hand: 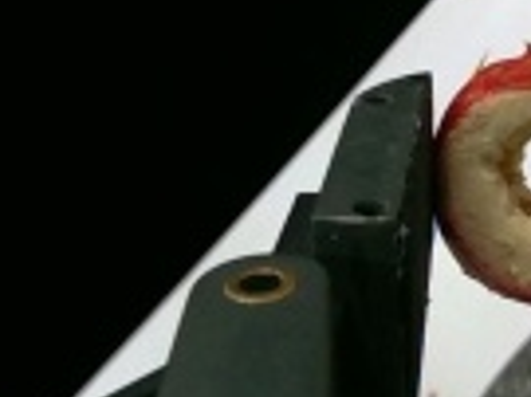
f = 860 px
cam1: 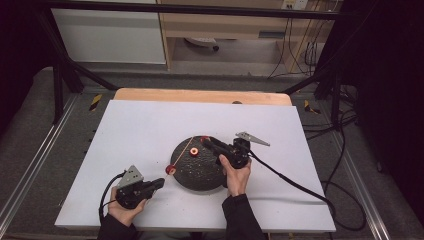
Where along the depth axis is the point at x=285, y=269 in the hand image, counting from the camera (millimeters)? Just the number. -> 76
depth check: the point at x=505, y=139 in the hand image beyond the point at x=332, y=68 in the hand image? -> no
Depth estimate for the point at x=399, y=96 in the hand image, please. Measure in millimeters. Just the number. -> 104
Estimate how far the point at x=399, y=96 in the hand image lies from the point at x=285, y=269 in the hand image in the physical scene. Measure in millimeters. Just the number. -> 36
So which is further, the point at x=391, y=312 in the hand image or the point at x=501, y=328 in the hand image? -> point at x=501, y=328 in the hand image
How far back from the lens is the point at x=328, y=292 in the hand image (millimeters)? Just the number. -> 73
